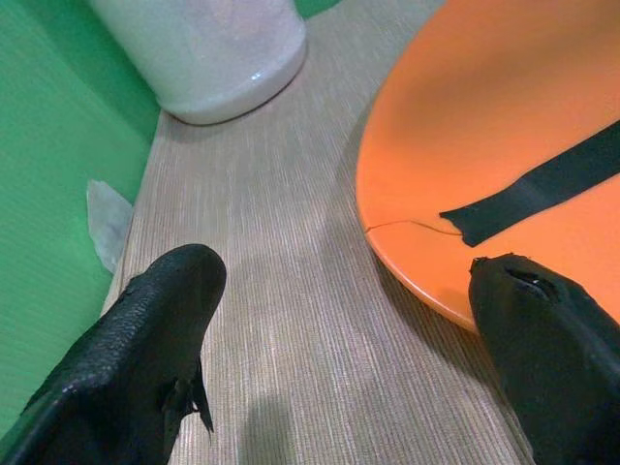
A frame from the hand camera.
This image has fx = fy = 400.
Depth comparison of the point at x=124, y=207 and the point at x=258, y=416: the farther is the point at x=124, y=207.
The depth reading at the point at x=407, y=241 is 133 mm.
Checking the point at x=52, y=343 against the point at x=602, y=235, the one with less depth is the point at x=602, y=235.
